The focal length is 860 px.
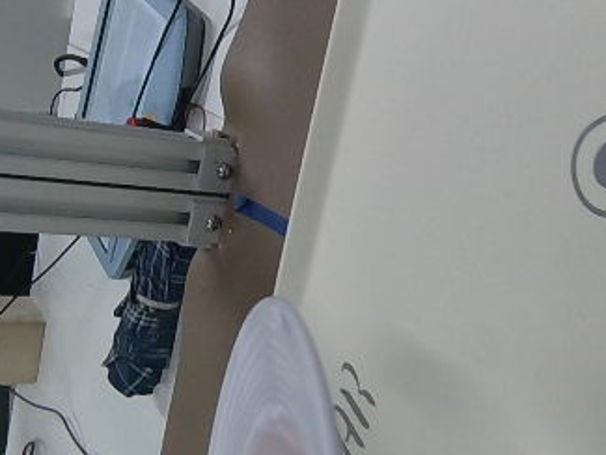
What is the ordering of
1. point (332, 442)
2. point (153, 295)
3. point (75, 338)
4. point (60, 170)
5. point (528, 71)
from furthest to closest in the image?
point (75, 338)
point (153, 295)
point (60, 170)
point (528, 71)
point (332, 442)

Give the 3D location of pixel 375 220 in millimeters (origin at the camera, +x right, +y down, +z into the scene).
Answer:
(34, -3, 406)

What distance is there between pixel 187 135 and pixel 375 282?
176mm

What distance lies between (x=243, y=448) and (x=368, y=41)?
22.2cm

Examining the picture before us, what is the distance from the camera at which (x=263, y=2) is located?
506 mm

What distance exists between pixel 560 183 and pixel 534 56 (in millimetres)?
51

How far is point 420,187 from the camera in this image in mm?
380

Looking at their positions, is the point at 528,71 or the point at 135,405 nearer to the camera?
the point at 528,71

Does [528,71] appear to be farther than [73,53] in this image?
No

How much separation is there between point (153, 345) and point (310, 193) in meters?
0.410

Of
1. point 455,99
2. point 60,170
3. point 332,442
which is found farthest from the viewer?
point 60,170

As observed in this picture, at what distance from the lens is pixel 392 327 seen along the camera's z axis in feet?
1.282

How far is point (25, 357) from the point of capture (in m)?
1.186

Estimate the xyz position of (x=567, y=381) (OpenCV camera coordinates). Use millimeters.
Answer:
(93, 54, 308)

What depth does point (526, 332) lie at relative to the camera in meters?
0.326

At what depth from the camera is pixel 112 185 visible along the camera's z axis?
0.488m

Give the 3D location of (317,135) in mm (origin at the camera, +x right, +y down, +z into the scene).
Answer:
(8, -47, 437)

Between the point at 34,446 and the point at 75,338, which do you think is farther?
the point at 34,446

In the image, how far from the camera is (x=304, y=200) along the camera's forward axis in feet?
1.459

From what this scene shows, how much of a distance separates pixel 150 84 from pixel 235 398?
596 mm

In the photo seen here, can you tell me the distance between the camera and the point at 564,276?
312 mm

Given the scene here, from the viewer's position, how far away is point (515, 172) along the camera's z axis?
335 mm

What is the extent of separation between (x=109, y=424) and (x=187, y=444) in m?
0.426
